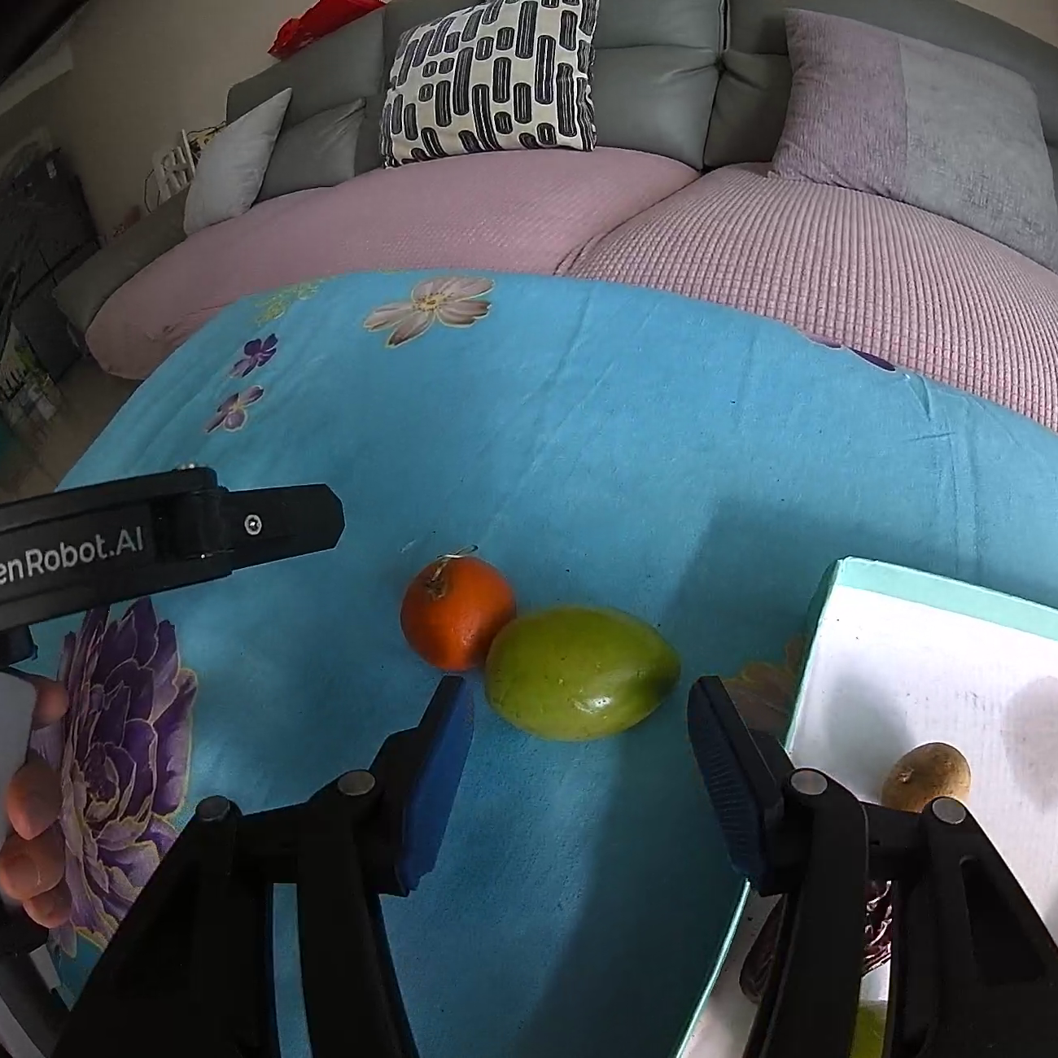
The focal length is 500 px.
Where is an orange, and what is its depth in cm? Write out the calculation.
Pixel: (458, 601)
Opposite edges: (423, 657), (487, 563)
Span in pixels = sqrt((487 - 423)**2 + (657 - 563)**2) = 114 px
Real span ~ 3.4 cm
Depth = focal length * real span / span in pixels = 500 * 3.4 / 114 = 14.9 cm
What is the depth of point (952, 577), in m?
0.149
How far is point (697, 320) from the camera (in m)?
0.239
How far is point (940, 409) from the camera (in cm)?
19.5
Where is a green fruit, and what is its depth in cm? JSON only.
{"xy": [571, 674], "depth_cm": 12.2}
